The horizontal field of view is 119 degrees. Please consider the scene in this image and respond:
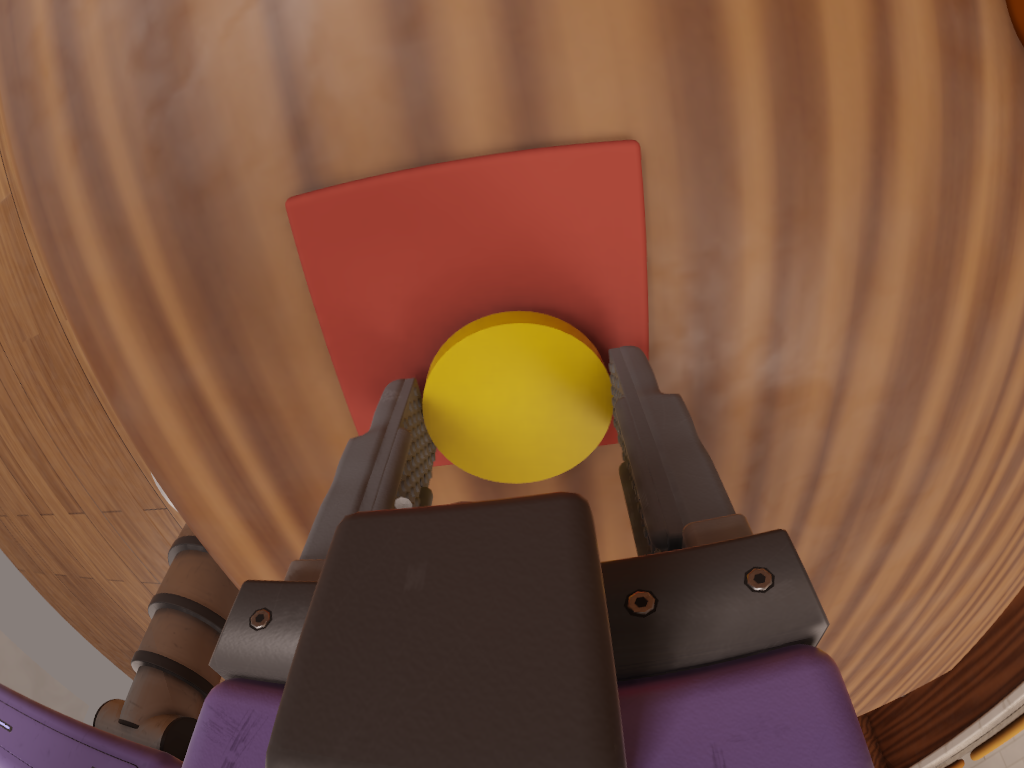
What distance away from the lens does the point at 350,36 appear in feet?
0.373

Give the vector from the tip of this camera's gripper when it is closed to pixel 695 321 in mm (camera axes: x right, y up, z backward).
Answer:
(63, 27, -6)

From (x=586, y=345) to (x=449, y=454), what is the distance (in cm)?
5.8

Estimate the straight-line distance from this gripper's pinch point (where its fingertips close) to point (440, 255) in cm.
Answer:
5.1

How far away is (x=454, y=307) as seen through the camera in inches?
6.10

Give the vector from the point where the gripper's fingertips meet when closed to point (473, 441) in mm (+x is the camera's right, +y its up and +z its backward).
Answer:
(-14, -14, -1)

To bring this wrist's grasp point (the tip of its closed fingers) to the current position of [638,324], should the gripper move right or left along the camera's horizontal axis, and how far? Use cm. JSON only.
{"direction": "right", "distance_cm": 4.0}

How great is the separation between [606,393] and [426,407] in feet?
0.184

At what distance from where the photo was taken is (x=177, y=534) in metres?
1.390

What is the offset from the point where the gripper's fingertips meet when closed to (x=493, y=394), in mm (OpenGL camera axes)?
(-7, 2, 8)

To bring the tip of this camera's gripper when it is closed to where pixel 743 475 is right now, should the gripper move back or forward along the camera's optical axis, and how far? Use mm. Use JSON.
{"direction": "forward", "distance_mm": 46}

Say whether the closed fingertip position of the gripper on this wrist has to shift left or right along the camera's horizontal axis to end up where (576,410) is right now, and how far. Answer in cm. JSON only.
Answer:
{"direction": "right", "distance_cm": 1.8}

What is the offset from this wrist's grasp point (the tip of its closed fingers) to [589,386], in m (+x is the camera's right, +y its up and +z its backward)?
(0.022, 0.004, 0.008)

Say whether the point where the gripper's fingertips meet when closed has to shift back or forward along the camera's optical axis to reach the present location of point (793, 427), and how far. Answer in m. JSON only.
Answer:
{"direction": "forward", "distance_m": 0.033}

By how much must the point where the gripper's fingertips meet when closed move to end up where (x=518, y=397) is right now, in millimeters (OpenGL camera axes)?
(0, 1, 7)

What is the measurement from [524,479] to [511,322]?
0.058 metres

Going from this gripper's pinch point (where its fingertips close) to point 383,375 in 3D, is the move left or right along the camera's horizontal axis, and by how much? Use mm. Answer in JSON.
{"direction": "left", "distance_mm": 46}

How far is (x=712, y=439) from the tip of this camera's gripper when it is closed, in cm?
9.0

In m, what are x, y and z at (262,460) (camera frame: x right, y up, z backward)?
(-0.107, -0.033, -0.193)

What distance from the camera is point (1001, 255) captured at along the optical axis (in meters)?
0.146
